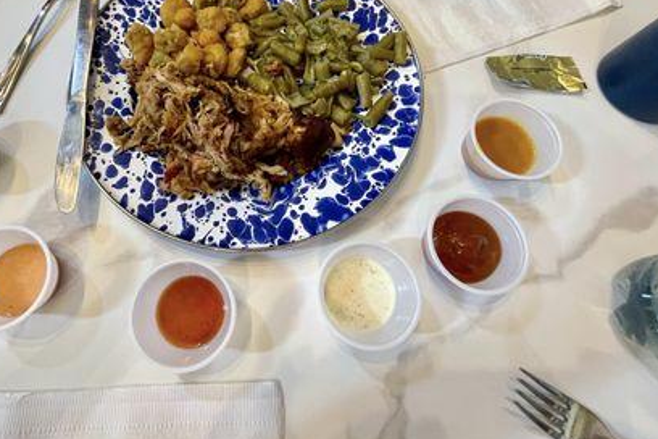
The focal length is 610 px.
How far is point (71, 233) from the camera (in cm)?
45.8
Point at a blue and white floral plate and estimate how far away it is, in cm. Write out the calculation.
Position in the image: (245, 205)
Opposite edges: (94, 63), (407, 160)
Size in the image = √((407 − 94)² + (160 − 63)²) = 328 px
Real size ≈ 24.6 cm
Depth = focal length × real size ÷ size in the image = 610 × 24.6 ÷ 328 = 45.8 cm
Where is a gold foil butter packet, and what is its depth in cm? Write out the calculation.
Position in the image: (539, 71)
Opposite edges: (487, 63), (584, 83)
Size in the image = √((584 − 487)² + (83 − 63)²) = 99 px
Real size ≈ 8.3 cm
Depth = focal length × real size ÷ size in the image = 610 × 8.3 ÷ 99 = 51.1 cm
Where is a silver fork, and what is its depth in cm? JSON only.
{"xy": [28, 44], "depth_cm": 52.8}
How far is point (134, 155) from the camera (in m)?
0.461
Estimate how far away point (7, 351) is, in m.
0.418
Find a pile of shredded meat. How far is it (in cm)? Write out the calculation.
Position in the image: (216, 131)
Opposite edges: (110, 117), (321, 155)
Size in the image = √((321 − 110)² + (155 − 117)²) = 214 px
Real size ≈ 16.5 cm
Depth = focal length × real size ÷ size in the image = 610 × 16.5 ÷ 214 = 47.0 cm
